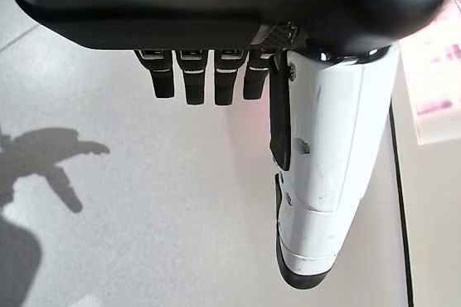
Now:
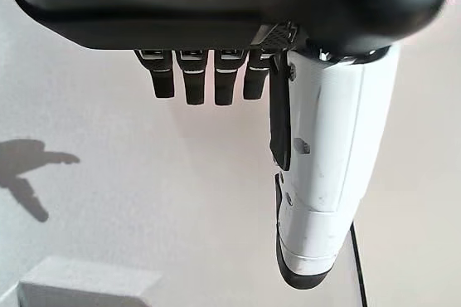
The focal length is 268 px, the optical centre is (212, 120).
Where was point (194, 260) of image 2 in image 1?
out of view
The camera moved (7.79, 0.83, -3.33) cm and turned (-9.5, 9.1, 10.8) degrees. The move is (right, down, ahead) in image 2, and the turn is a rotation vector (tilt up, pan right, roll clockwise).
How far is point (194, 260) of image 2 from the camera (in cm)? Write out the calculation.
Same point in image 1: out of view, so can't triangulate
Estimated depth: about 81.8 cm
